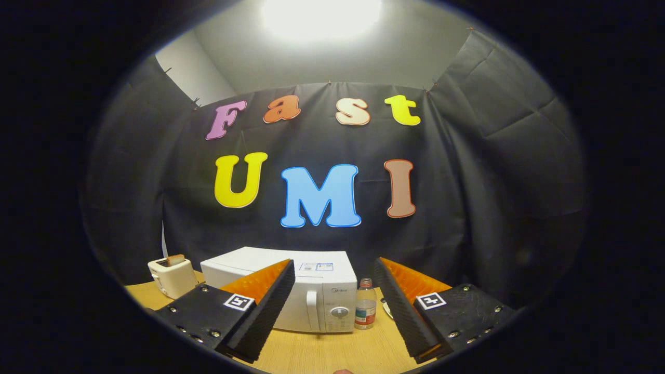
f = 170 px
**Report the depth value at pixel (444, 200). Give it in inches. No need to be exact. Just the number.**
26

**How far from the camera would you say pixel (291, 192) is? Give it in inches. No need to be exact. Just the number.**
28

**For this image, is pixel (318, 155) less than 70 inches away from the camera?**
yep

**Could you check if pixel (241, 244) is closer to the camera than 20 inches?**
nope

